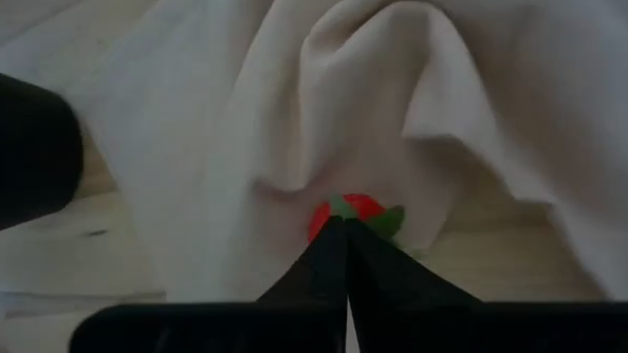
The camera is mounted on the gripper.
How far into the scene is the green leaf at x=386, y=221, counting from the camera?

12.4 centimetres

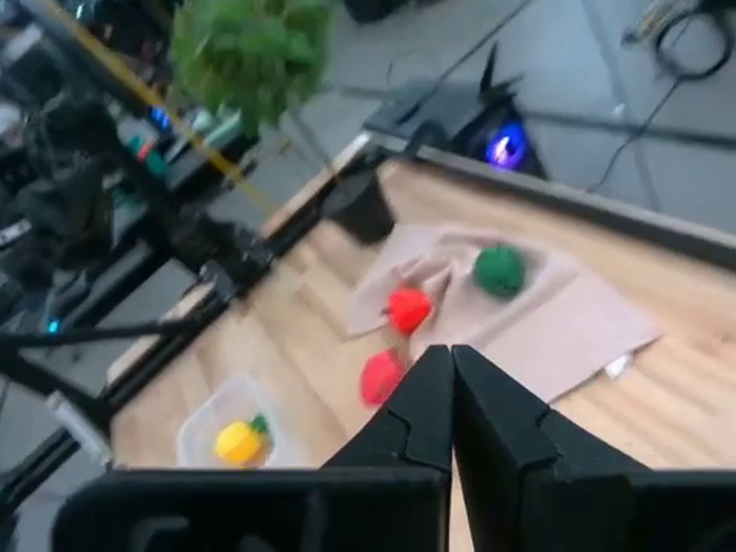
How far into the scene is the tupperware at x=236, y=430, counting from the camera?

63.9 centimetres

